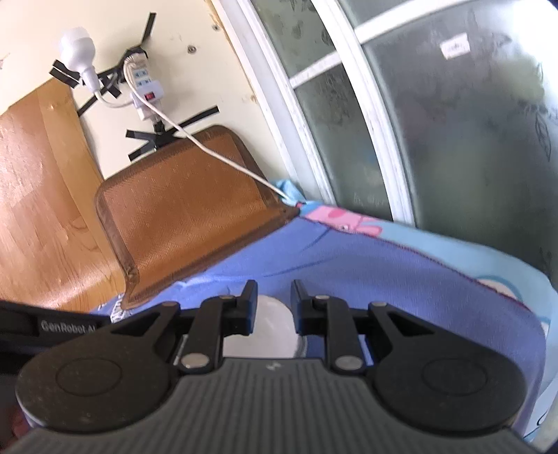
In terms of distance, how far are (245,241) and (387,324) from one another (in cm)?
35.7

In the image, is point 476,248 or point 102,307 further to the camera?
point 102,307

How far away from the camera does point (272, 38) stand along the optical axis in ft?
1.60

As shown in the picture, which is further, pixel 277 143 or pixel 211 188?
pixel 277 143

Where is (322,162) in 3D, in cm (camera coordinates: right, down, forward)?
(12.1, -14.5, 59.9)

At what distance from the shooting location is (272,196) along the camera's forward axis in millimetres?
587

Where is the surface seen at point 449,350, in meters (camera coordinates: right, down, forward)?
(0.048, 0.034, 0.051)

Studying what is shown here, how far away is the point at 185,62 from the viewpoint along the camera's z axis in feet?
1.69

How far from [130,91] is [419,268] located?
2.061ft

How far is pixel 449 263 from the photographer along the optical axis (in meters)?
0.19

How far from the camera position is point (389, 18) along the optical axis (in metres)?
0.22

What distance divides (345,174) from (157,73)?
0.50 metres

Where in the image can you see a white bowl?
(275, 324)

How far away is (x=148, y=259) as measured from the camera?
1.674 feet

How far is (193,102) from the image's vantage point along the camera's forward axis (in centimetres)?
54.1

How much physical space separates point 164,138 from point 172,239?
223 millimetres

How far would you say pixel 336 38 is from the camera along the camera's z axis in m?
0.29

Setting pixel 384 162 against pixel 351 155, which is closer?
pixel 384 162
